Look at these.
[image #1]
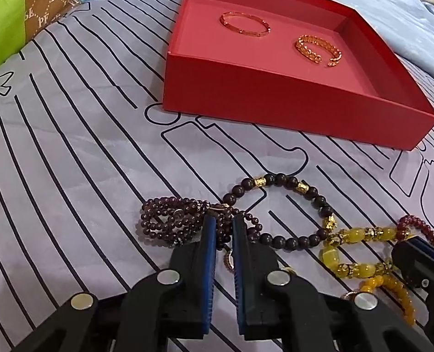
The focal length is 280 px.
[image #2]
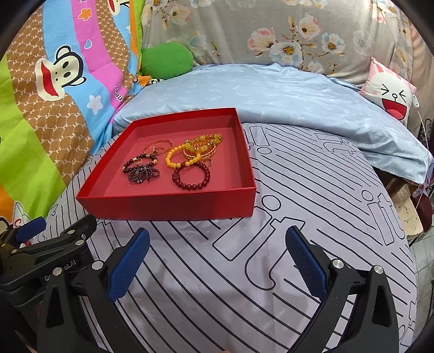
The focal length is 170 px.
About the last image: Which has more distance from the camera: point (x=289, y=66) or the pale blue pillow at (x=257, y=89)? point (x=289, y=66)
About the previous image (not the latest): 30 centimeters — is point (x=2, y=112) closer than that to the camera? yes
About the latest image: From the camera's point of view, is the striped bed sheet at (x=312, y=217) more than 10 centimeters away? yes
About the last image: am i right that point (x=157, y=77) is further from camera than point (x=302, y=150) yes
